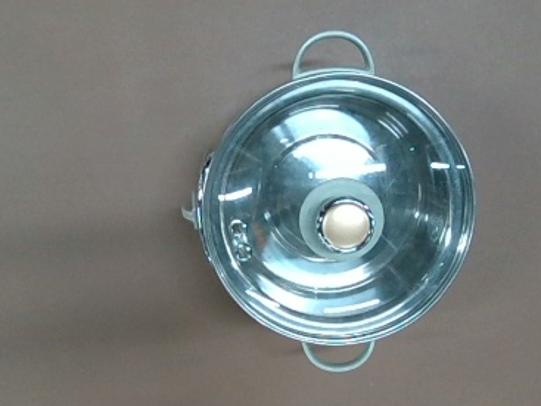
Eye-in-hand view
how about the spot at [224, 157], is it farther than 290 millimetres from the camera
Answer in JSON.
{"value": true}
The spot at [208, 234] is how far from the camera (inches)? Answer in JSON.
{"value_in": 20.2}
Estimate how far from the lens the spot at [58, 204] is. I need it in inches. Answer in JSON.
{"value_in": 24.8}
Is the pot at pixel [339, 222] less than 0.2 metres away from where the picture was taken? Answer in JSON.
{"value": false}
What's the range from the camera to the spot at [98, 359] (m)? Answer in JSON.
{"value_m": 0.653}
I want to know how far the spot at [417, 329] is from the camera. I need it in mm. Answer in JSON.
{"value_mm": 649}
